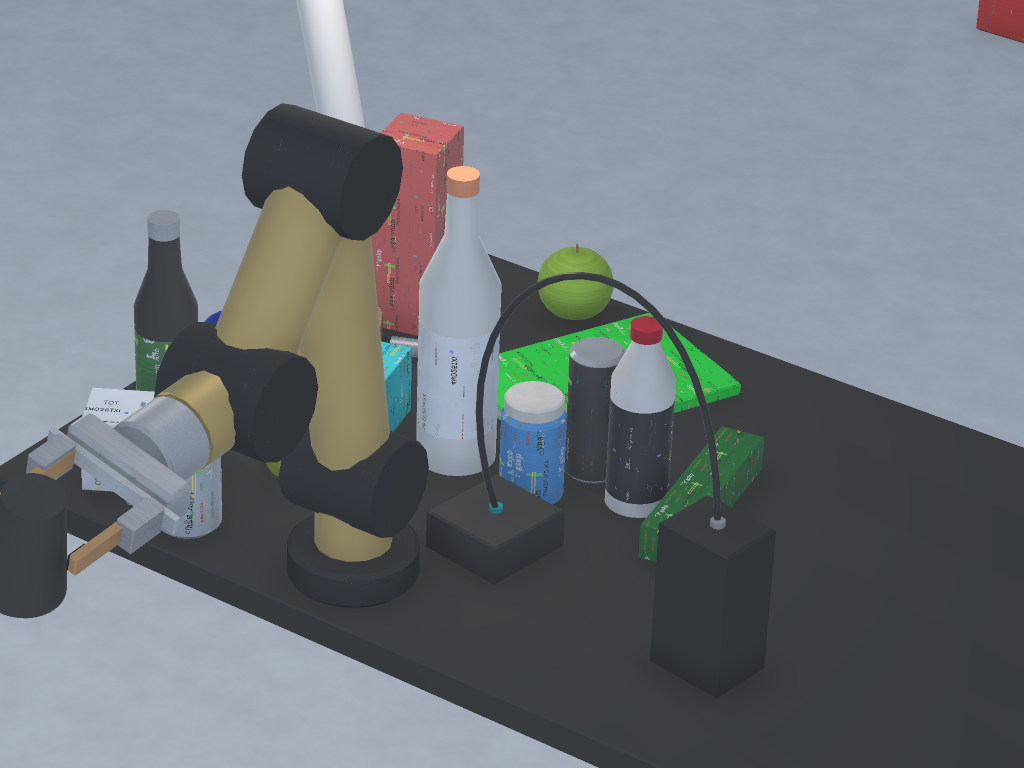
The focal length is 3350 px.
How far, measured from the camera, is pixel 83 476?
3.111m

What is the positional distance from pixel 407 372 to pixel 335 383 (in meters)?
0.373

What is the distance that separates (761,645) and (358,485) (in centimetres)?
37.5

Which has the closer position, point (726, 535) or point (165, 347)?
point (726, 535)

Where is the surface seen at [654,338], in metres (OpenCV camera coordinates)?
(0.129, -0.041, 3.028)

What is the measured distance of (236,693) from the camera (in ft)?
12.709

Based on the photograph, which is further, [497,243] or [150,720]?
[497,243]

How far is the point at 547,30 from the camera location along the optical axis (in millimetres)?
5453

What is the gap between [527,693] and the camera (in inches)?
112.87

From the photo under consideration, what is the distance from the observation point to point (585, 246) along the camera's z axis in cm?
482.7

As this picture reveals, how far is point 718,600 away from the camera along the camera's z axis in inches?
110.99

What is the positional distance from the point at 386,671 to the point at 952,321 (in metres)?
1.917

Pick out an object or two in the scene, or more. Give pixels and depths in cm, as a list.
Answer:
- jar [534,439]: 306.6 cm
- cup [32,546]: 252.6 cm

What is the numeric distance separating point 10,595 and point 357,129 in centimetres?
48.3

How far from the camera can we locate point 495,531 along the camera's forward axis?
300.6 centimetres

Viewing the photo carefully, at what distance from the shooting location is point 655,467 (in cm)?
308.3

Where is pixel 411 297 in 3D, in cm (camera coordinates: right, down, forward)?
(-10.1, -8.7, 336.2)

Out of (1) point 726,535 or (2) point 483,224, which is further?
(2) point 483,224
